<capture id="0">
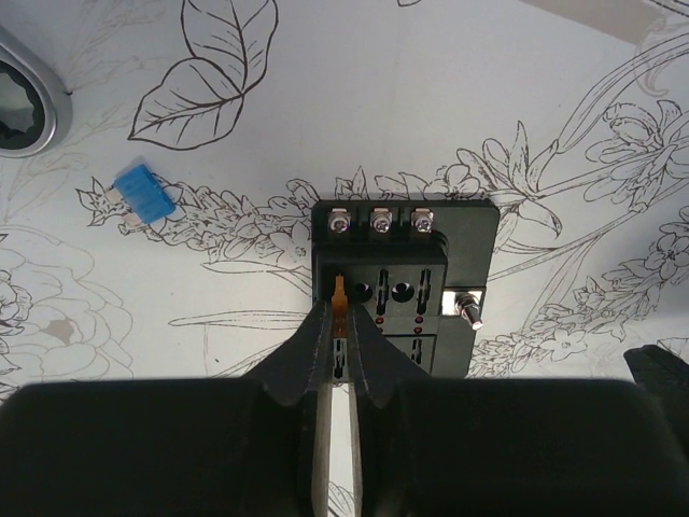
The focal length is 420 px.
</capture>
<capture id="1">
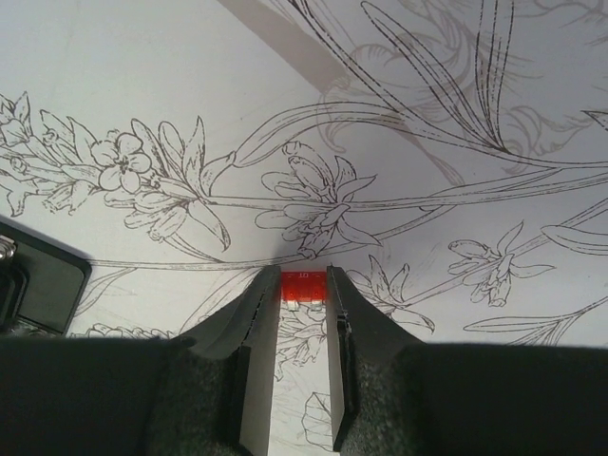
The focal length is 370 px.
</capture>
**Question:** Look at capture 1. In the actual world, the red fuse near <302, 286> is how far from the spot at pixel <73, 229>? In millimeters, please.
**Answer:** ~92 mm

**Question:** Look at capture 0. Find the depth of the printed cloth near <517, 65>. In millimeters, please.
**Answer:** Roughly 138 mm.

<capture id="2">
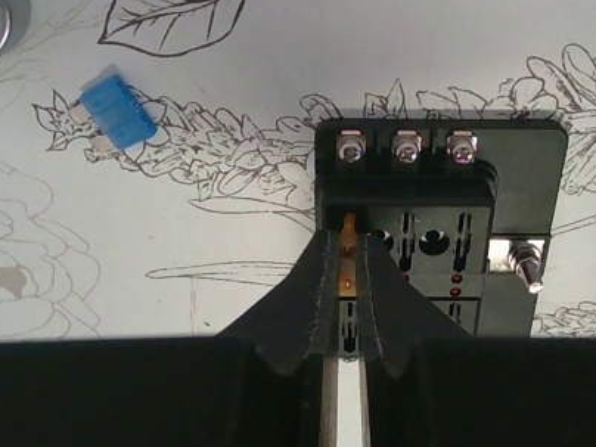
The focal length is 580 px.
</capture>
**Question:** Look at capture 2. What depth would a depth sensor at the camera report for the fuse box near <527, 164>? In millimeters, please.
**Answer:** Looks like 157 mm.

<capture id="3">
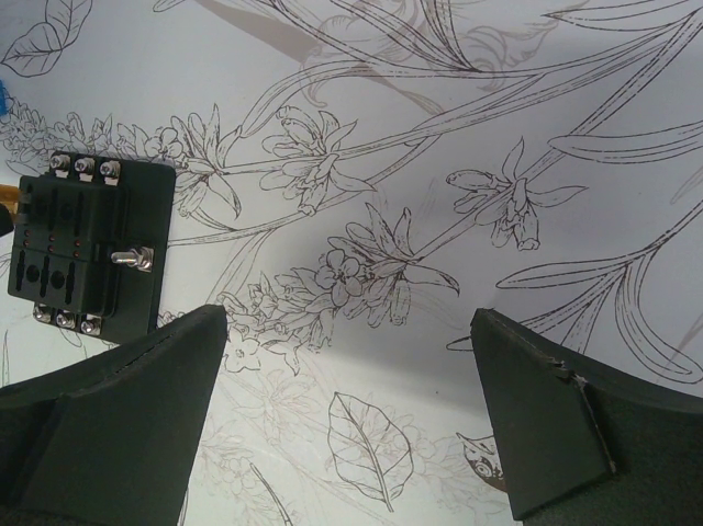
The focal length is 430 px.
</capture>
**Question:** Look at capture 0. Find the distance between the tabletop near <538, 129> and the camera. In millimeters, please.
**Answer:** That's 149 mm.

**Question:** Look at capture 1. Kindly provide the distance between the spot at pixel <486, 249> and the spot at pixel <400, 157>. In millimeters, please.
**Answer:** I get 54 mm.

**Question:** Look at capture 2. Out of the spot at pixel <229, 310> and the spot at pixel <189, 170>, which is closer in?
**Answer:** Going with the spot at pixel <189, 170>.

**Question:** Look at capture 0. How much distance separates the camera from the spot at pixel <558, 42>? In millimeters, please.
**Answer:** Maybe 136 mm.

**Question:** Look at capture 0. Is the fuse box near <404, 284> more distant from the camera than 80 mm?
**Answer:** Yes

